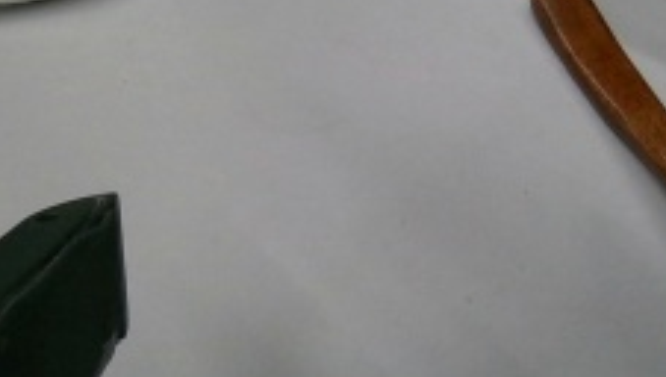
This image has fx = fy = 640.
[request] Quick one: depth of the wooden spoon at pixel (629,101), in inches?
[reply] 6.3
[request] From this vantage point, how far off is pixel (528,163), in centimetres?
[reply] 15.9
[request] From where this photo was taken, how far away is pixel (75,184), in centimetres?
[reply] 17.7
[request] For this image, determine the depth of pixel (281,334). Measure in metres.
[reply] 0.141
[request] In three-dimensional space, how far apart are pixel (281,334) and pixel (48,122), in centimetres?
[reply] 10.5
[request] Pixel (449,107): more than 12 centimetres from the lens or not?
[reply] Yes.
